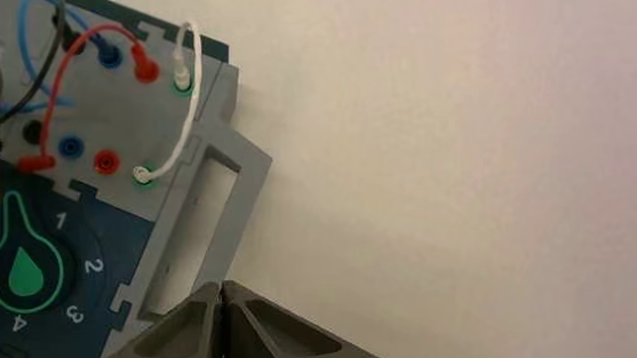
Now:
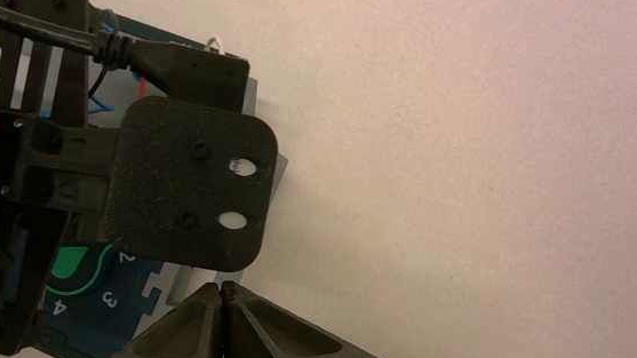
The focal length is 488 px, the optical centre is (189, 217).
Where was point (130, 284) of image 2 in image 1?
[97, 297]
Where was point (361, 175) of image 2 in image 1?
[350, 168]
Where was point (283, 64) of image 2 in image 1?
[266, 47]
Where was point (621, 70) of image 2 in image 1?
[621, 56]
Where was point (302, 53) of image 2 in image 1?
[287, 35]
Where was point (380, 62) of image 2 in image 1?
[370, 45]
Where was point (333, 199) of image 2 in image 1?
[320, 194]
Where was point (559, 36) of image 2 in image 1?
[559, 18]
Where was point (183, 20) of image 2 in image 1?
out of view
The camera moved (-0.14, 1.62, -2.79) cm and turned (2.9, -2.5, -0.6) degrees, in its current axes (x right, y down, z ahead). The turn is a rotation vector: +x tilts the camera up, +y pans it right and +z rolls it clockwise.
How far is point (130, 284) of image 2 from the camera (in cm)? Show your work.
In image 1: (97, 297)
Lens distortion: small
With the camera's turn undone = (97, 297) rotated by (-2.9, 2.5, 0.6) degrees = (117, 321)
Parallax in y = 321 - 284 = 37 px
Pixels from centre = 321 - 217 = 104 px
Depth = (focal length · move down - pixels from centre · move ahead) / parallax = (488 · 1.62 - 104 · (-2.79)) / 37 = (790.56 - (-290.16)) / 37 = 1080.72 / 37 = 29.2 cm
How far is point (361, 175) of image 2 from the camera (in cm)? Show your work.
In image 1: (350, 168)
Lens distortion: small
With the camera's turn undone = (350, 168) rotated by (-2.9, 2.5, 0.6) degrees = (374, 194)
Parallax in y = 194 - 175 = 19 px
Pixels from centre = 194 - 217 = -23 px
Depth = (focal length · move down - pixels from centre · move ahead) / parallax = (488 · 1.62 - (-23) · (-2.79)) / 19 = (790.56 - 64.17) / 19 = 726.39 / 19 = 38.2 cm
